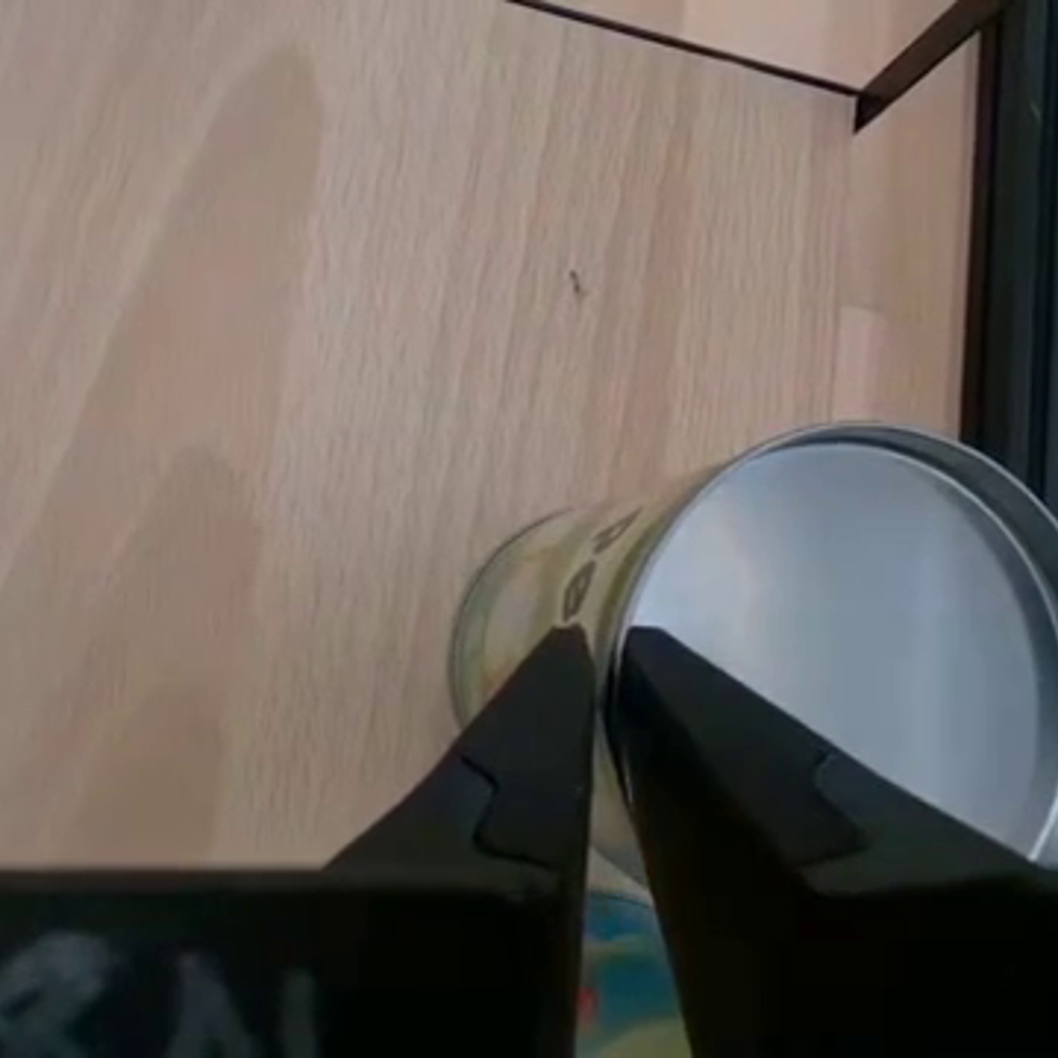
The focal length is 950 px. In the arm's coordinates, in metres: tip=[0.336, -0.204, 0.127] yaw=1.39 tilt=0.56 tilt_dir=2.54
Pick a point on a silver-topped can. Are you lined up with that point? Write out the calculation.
Silver-topped can: pixel (859, 636)
Going straight down, the gripper lands at: (449, 678)
Error right in the picture ≈ 0.036 m
Error up in the picture ≈ 0.007 m
Picture right, in the arm's axes = (cos(yaw), sin(yaw)) = (cos(1.39), sin(1.39)) = (0.180, 0.984)
Picture up, in the arm's axes = (-sin(yaw), cos(yaw)) = (-0.984, 0.180)
Move = error right × picture right + error up × picture up = 0.036 × (0.180, 0.984) + 0.007 × (-0.984, 0.180) = (0.000, 0.037) m
New position = tip + move = (0.336, -0.204) + (0.000, 0.037) = (0.336, -0.167) m
Distance to move = √(0.000² + 0.037²) = 0.037 m
Lined up (within 0.02 m)? 0.037 ≥ 0.02, so no
